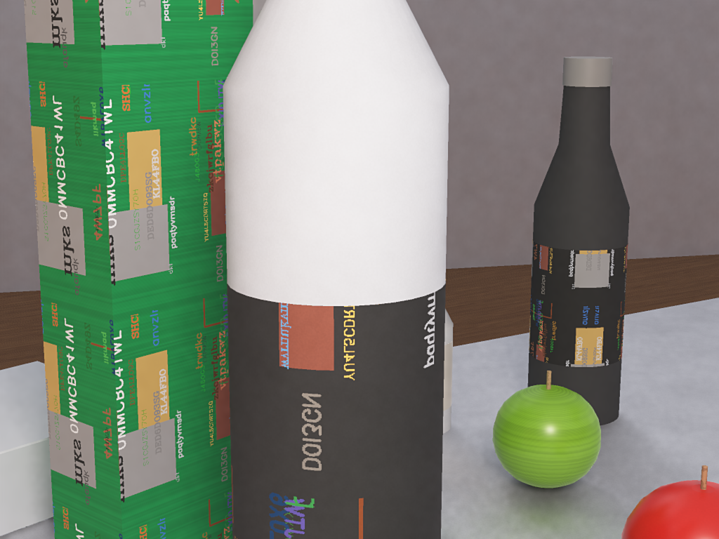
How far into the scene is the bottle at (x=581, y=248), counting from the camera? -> 0.738 meters
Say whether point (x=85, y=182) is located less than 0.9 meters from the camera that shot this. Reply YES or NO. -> YES
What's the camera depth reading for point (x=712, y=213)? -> 4.456 meters
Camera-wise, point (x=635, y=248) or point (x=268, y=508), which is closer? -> point (x=268, y=508)
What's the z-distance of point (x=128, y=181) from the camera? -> 0.513 meters
